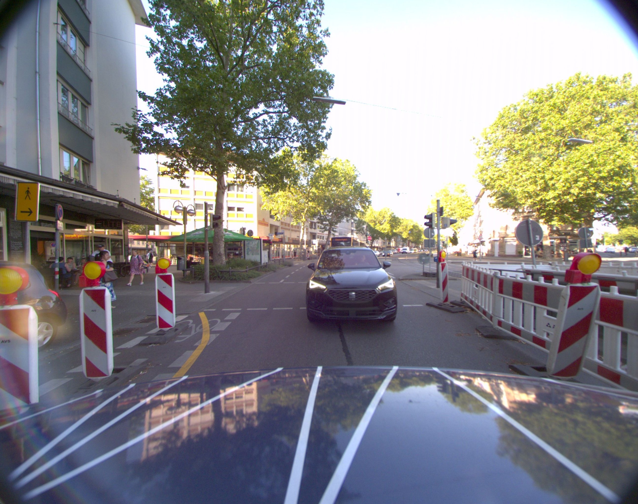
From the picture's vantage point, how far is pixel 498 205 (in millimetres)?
28925

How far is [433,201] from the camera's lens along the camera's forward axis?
57919 mm

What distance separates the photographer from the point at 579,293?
142 inches

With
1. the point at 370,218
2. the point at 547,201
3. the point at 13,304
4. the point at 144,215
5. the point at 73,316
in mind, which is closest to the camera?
the point at 73,316

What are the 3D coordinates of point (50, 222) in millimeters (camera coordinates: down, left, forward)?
(-810, 6799, 5654)

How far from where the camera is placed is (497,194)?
99.7 feet

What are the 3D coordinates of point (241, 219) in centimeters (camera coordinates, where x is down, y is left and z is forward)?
(-504, 1132, 3222)

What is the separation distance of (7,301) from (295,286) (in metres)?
7.87

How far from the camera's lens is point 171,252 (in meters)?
37.1

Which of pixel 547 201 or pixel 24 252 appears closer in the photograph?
pixel 24 252

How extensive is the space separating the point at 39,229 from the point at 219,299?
27.8 feet

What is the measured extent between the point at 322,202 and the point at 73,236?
24.8m

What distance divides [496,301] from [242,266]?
11.5m

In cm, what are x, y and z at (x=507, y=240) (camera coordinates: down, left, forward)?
(-260, -3449, 4126)

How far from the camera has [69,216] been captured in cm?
1073

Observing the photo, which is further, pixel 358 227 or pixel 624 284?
pixel 358 227

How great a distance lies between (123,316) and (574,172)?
113 feet

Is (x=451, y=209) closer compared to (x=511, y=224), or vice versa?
(x=511, y=224)

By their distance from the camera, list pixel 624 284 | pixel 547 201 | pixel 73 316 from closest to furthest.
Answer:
pixel 73 316 → pixel 624 284 → pixel 547 201

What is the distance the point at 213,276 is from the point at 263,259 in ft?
21.0

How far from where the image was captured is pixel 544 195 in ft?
79.8

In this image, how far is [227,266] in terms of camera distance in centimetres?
1198

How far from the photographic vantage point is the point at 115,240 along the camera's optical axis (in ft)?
48.2
